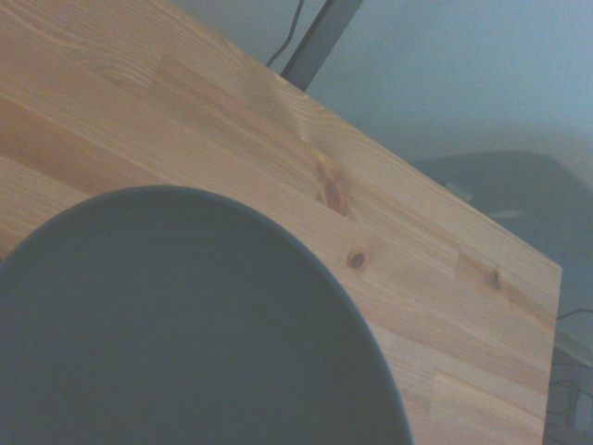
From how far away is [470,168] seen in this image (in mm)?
1042

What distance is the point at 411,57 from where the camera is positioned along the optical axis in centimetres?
82.4

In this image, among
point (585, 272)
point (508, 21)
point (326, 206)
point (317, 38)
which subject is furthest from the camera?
point (585, 272)

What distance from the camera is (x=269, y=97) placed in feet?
1.53

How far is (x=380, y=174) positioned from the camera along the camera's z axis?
0.53 meters

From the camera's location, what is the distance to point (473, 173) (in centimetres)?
105.9

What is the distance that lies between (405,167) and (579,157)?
52.2cm

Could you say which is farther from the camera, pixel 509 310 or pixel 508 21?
pixel 508 21

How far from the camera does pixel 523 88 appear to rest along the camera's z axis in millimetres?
820

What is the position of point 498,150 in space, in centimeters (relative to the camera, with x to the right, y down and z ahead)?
(35.1, -13.6, 97.1)

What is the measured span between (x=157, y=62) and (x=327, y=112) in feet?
0.52

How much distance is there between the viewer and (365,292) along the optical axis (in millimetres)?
500

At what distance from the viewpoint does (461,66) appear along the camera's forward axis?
2.667 ft

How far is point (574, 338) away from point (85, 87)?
5.136ft

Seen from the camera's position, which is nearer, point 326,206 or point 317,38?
point 326,206

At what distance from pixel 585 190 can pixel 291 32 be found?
63.9 cm

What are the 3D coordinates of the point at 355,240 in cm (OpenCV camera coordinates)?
(5.5, 1.0, 50.2)

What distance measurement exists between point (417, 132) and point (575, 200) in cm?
32.9

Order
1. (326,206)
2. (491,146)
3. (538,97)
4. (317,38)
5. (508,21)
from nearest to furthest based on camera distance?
(326,206)
(317,38)
(508,21)
(538,97)
(491,146)

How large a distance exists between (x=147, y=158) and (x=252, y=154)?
8.7 centimetres

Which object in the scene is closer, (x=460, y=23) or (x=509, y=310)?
(x=509, y=310)

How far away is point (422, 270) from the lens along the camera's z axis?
21.51 inches

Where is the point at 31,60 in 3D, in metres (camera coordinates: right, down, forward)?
(-0.169, -0.109, 0.364)
